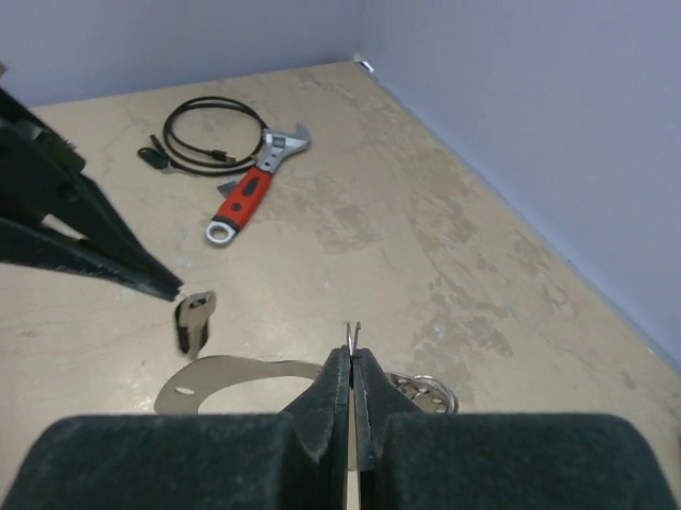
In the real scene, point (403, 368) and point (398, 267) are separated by 13.7 cm, point to point.
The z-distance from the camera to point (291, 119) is 72.6 cm.
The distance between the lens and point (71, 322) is 45.3 cm.
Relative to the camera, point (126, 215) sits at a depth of 54.7 cm.
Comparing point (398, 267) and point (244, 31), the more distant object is point (244, 31).
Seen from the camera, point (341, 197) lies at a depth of 63.6 cm.
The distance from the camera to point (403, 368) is 48.8 cm.
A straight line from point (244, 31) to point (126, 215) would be 38.8 cm long.
